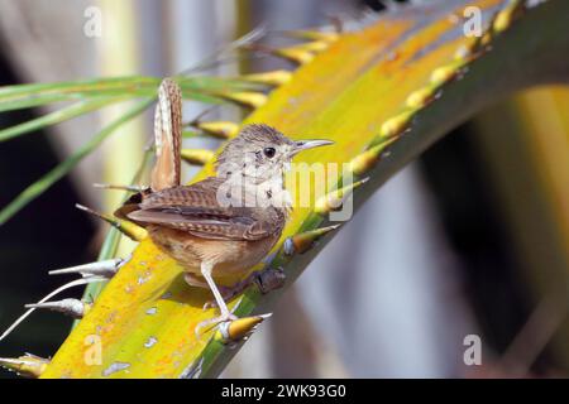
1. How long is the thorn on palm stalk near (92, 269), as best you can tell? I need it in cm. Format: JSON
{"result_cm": 2.9}
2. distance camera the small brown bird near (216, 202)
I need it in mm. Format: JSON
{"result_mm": 571}
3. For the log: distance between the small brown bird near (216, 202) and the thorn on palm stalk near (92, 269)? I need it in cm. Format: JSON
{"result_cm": 7.0}
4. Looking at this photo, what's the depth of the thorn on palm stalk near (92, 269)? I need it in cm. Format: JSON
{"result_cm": 52.1}
